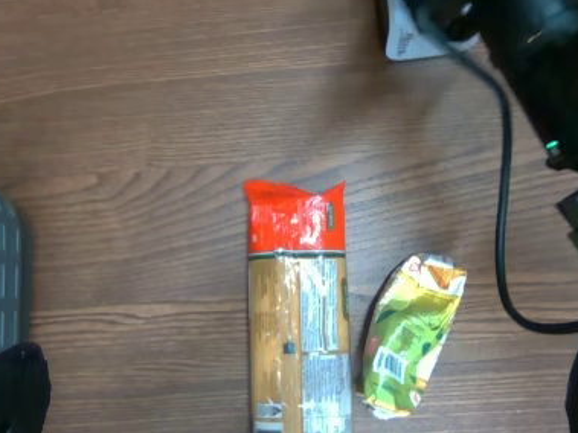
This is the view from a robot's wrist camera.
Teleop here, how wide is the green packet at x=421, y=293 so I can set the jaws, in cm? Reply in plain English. Side to side, the width of the green packet at x=421, y=293 is about 5.9 cm.
